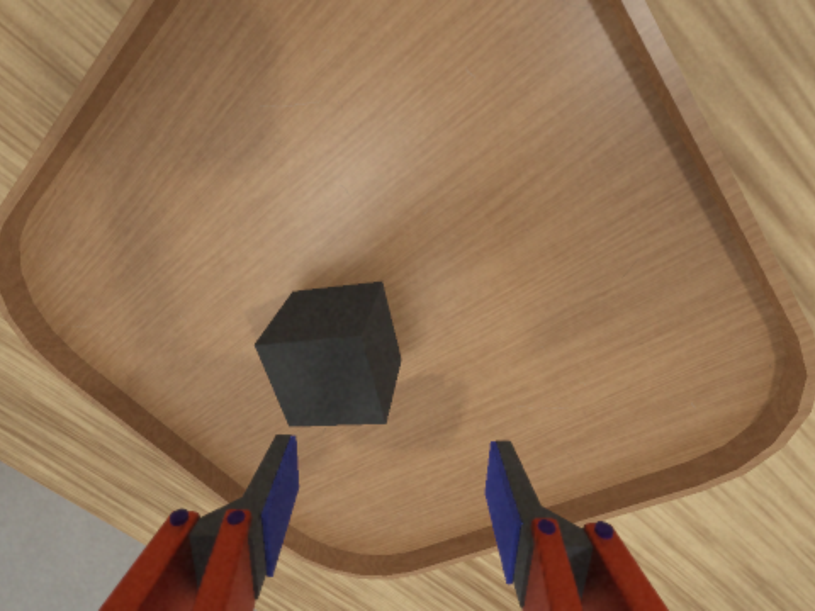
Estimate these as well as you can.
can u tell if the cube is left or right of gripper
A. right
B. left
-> B
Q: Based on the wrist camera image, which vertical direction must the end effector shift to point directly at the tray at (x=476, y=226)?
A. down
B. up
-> B
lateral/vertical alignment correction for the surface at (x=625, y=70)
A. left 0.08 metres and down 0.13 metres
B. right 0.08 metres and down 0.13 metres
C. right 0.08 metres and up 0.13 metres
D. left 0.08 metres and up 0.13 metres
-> C
